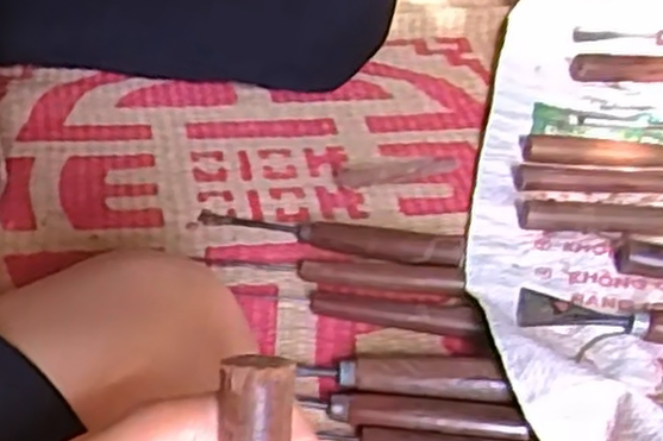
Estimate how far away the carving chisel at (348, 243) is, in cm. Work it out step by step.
Edge pixels: (200, 222), (465, 251)
Actual size ≈ 17.7 cm
Apparent size = sqrt((465 - 200)^2 + (251 - 222)^2) = 267 px
Focal length ≈ 870 px
Depth = focal length * actual size / apparent size = 870 * 17.7 / 267 = 57.7 cm
